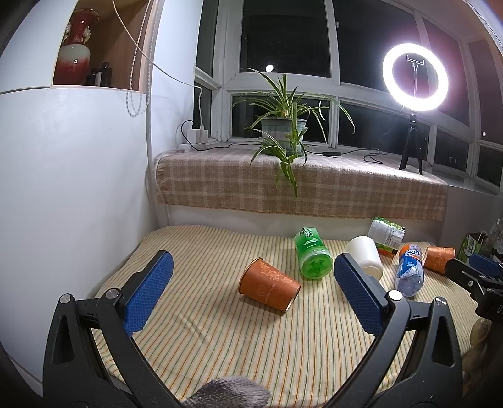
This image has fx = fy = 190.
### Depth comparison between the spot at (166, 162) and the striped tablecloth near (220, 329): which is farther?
the spot at (166, 162)

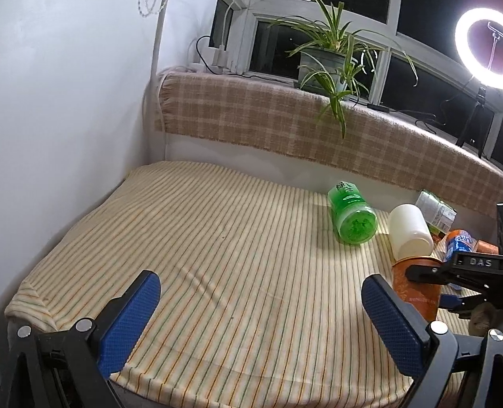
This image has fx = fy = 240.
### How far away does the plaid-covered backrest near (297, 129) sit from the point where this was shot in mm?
471 millimeters

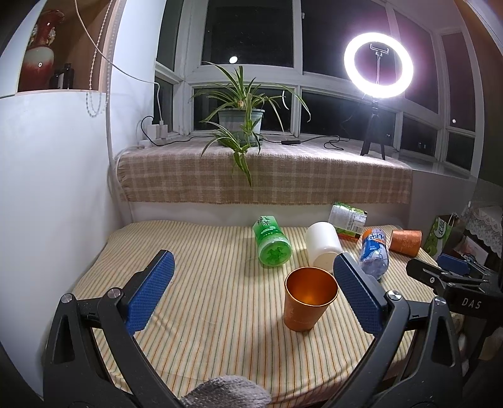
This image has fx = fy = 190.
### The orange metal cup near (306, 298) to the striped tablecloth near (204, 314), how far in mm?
164 millimeters

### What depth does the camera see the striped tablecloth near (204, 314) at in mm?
265 millimeters

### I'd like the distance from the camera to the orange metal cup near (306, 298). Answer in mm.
267 millimeters

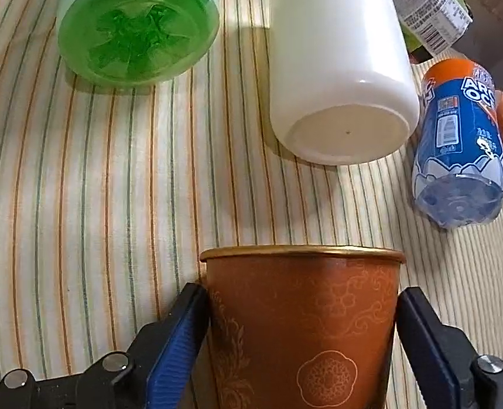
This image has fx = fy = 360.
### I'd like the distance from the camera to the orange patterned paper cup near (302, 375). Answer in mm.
87 millimeters

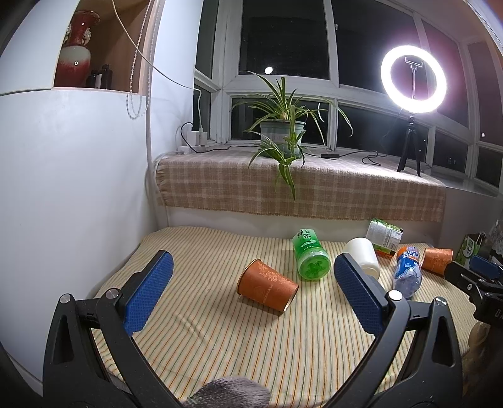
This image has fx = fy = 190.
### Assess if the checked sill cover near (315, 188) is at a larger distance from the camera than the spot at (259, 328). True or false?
true

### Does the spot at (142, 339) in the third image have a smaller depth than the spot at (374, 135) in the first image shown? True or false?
true

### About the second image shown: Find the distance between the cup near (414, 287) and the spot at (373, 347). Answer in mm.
80 millimeters

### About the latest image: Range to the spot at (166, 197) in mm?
548 millimeters

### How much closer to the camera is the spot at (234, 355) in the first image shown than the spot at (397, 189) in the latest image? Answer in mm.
236 millimeters

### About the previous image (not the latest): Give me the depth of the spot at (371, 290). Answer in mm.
92 millimeters

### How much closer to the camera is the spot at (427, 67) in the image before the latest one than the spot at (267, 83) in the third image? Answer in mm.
777 millimeters

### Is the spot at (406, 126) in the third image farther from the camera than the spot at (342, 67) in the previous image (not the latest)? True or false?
true

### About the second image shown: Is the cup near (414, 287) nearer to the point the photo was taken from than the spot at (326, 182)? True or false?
true

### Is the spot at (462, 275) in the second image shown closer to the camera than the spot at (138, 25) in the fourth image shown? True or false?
false

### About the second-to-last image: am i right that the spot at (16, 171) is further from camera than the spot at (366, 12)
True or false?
false

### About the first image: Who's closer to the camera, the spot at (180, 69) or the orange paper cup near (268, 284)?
the orange paper cup near (268, 284)

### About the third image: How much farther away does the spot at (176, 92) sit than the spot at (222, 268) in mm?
661 millimeters

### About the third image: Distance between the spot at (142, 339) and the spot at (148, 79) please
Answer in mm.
833 millimeters

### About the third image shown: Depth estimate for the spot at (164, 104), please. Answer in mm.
1000 millimeters

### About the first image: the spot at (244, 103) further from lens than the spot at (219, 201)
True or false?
true

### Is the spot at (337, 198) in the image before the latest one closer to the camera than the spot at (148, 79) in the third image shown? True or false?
true

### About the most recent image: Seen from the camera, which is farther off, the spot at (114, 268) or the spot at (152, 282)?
the spot at (114, 268)

